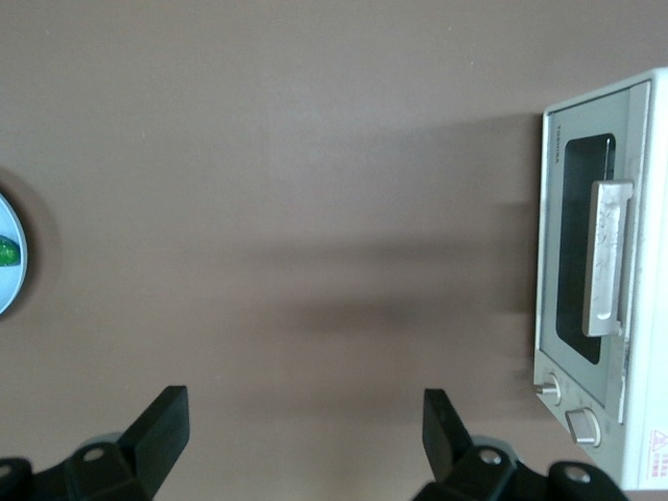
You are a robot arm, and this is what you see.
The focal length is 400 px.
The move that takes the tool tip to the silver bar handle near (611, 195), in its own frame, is 230 mm to the right, 76 mm up and 181 mm forward.
